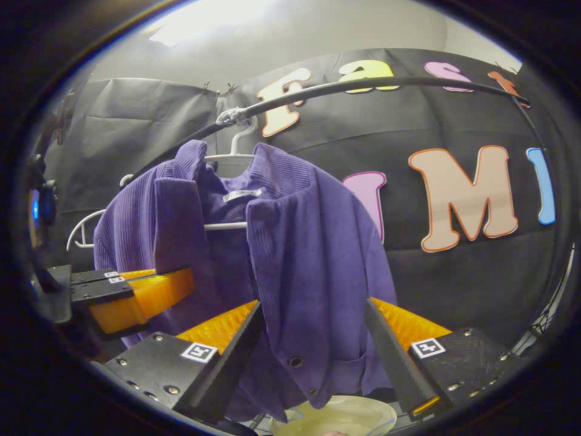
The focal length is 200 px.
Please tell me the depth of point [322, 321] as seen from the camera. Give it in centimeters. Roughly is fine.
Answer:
23cm.
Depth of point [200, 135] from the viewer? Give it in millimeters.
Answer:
267mm.
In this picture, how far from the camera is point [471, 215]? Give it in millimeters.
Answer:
342mm.
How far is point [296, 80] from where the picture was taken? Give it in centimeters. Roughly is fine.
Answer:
62cm.
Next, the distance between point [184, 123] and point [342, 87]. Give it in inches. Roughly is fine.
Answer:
29in.
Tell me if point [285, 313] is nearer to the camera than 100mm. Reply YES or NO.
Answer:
NO.
